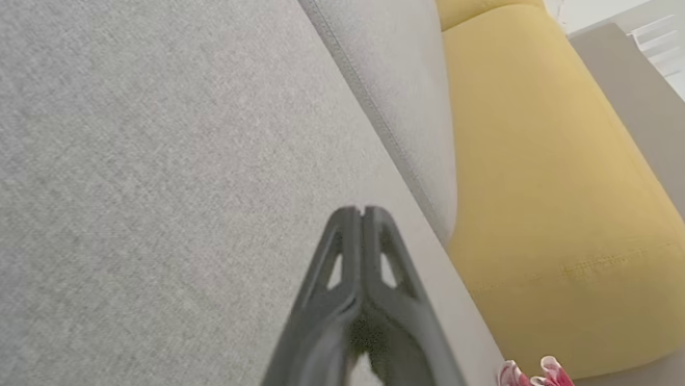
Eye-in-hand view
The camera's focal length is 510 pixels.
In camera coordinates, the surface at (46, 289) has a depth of 154 mm.
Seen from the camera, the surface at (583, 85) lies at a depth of 1120 mm.
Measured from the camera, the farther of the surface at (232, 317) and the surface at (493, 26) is the surface at (493, 26).
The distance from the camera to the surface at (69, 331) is 157 mm.
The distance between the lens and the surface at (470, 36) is 1505 mm.
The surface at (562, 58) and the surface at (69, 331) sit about 1292 mm from each other.
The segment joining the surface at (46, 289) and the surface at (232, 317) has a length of 78 mm.
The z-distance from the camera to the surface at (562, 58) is 1224 mm.
